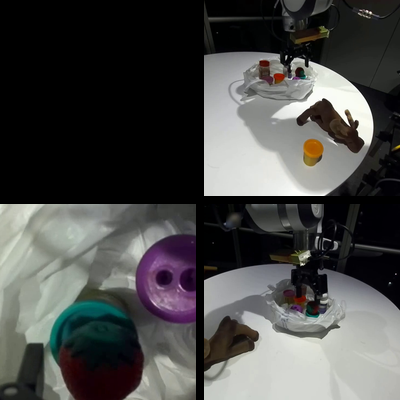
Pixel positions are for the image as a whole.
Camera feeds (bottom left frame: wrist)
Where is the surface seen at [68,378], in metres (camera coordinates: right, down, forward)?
(-0.014, 0.036, 0.166)

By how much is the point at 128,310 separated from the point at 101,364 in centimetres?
7.5

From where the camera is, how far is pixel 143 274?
185 mm

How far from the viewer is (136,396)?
0.259 meters

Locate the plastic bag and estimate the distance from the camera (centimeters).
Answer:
[57,225], 16.9 centimeters

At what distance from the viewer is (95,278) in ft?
0.774

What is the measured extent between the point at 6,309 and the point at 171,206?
11.6 centimetres

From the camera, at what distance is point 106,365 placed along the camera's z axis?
16.2 cm

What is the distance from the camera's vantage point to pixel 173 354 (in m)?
0.248

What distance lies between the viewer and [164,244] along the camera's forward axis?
18.3 cm

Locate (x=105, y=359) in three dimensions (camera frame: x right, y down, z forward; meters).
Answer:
(0.003, 0.026, 0.162)

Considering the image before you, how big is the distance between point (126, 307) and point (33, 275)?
0.074m

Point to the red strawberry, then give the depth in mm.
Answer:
(100,377), 161 mm

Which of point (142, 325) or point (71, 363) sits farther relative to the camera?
point (142, 325)

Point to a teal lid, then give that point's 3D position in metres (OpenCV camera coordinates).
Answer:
[69,319], at (-0.016, 0.010, 0.199)

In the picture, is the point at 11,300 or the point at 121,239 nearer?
the point at 11,300

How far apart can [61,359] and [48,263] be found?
5.0 centimetres

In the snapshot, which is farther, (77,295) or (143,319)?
(143,319)

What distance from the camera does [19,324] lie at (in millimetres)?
210

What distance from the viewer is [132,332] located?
0.183 meters
